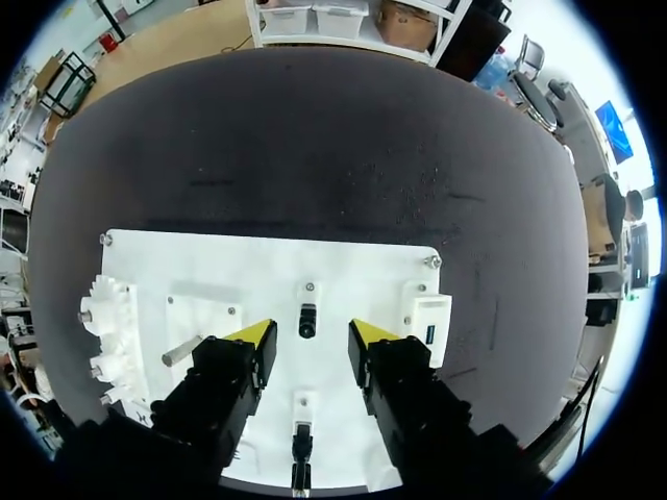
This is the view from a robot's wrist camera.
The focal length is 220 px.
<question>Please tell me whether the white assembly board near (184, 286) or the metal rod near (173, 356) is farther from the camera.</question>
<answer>white assembly board</answer>
